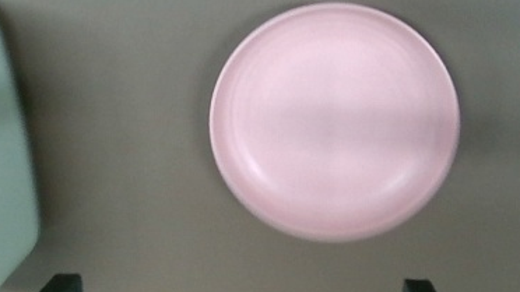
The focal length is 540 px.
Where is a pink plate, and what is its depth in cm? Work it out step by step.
Position in the image: (336, 105)
Endpoints: (210, 122), (459, 122)
Apparent size = 459 − 210 = 249 px
True size ≈ 20.4 cm
Distance from the camera = focal length × true size / apparent size = 540 × 20.4 / 249 = 44.2 cm
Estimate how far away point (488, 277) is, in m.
0.492
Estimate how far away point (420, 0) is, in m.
0.428
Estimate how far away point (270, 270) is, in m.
0.503
